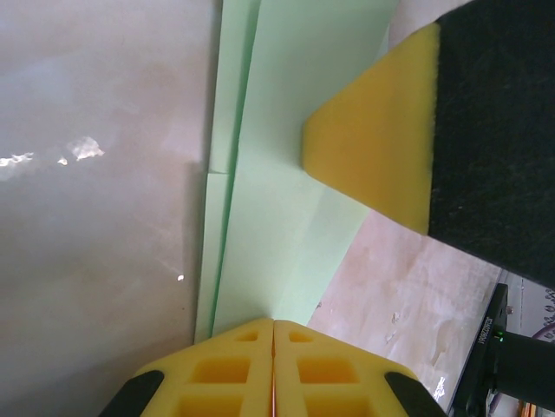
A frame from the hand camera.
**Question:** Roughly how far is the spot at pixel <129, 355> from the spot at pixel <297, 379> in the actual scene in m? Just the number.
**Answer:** 0.036

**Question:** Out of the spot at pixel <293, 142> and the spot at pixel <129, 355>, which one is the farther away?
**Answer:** spot at pixel <293, 142>

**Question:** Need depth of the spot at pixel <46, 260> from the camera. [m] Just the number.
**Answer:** 0.058

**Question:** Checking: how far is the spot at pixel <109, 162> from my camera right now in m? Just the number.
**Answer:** 0.065

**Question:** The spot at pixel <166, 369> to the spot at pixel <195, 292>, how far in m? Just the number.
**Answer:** 0.021

